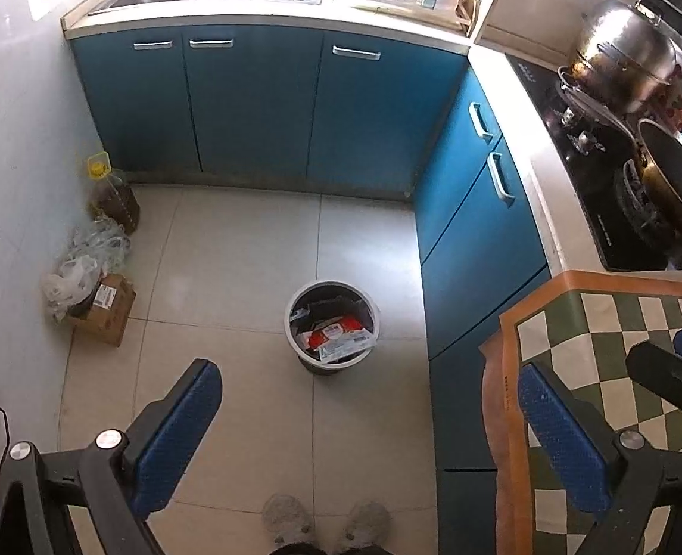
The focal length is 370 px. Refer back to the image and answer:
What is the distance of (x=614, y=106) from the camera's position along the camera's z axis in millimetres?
646

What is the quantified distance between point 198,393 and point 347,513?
1.068 metres

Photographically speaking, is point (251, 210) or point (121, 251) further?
point (251, 210)

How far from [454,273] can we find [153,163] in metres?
1.167

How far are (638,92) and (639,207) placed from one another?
0.359 meters

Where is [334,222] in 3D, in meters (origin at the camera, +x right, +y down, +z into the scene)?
(-0.026, -0.212, 1.395)

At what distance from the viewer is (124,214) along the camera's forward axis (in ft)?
3.790

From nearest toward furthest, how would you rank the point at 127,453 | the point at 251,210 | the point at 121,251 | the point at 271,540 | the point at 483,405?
the point at 127,453, the point at 483,405, the point at 271,540, the point at 121,251, the point at 251,210

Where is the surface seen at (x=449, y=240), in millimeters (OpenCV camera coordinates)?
(305, -102, 984)

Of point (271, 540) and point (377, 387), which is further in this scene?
point (377, 387)

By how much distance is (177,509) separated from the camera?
85.1 centimetres

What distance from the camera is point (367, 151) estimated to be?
119.5 centimetres

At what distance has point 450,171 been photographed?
0.992m

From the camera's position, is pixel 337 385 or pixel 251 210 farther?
pixel 251 210

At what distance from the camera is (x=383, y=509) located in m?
0.913

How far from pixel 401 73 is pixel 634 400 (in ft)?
3.156

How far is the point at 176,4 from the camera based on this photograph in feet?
2.449

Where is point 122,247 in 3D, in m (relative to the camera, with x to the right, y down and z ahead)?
(-0.754, -0.092, 1.084)

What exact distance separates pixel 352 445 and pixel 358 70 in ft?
3.624

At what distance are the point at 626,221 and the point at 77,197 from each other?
1.567 m

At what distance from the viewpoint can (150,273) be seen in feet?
3.893

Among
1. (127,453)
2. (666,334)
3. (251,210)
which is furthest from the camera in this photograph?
(251,210)

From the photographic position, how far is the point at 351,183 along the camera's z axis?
1.355m
